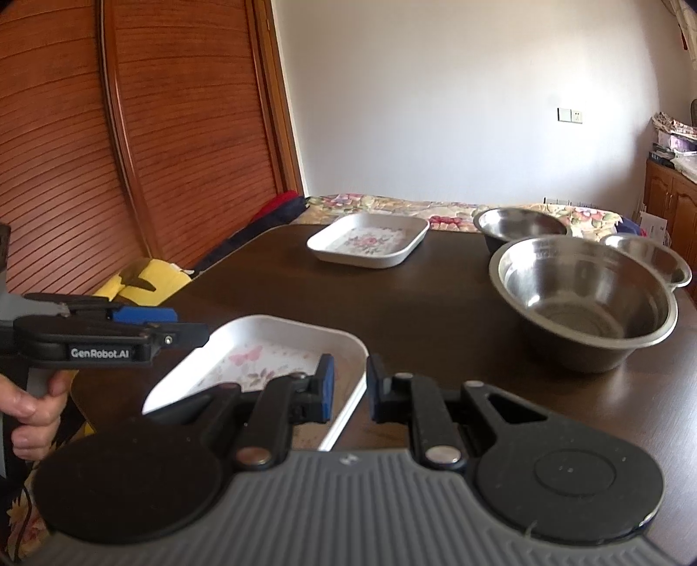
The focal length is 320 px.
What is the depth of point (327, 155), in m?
2.162
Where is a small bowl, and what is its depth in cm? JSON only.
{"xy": [502, 227], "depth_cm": 37.6}
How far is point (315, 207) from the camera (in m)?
1.325
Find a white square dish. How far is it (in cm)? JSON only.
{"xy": [364, 238], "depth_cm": 44.5}
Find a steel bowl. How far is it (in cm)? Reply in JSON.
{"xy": [589, 305], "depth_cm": 25.2}
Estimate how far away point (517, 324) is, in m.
0.251
